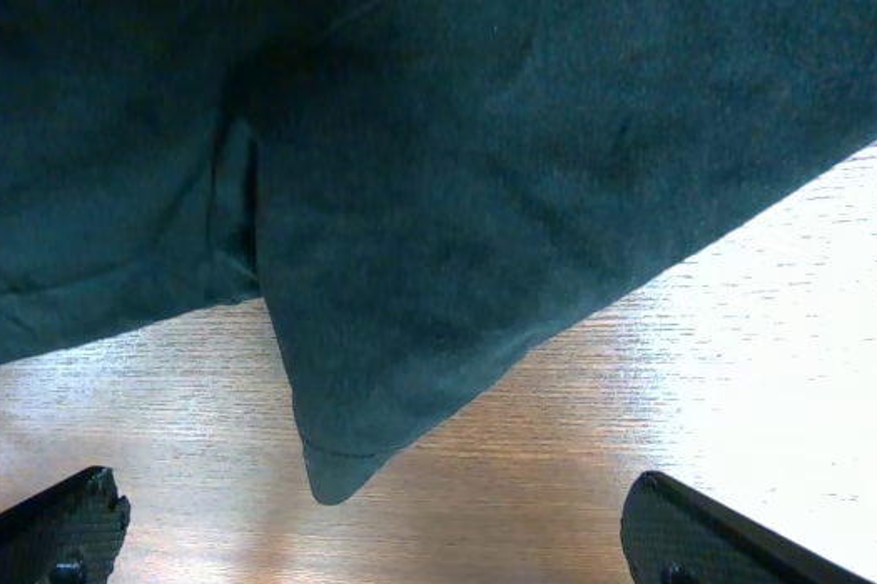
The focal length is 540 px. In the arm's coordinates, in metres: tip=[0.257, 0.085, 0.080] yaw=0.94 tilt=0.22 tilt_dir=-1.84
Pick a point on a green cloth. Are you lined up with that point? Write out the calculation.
Green cloth: at (431, 167)
Spot straight below the gripper: (421, 317)
Error right in the image ≈ -0.002 m
Error up in the image ≈ 0.036 m
Image right, in the arm's axes = (cos(yaw), sin(yaw)) = (cos(0.94), sin(0.94)) = (0.590, 0.808)
Image up, in the arm's axes = (-sin(yaw), cos(yaw)) = (-0.808, 0.590)
Move = error right × image right + error up × image up = -0.002 × (0.590, 0.808) + 0.036 × (-0.808, 0.590) = (-0.030, 0.020) m
New position = tip + move = (0.257, 0.085) + (-0.030, 0.020) = (0.227, 0.105) m
Distance to move = √((-0.030)² + 0.020²) = 0.036 m
Lined up (within 0.02 m)? 0.036 ≥ 0.02, so no
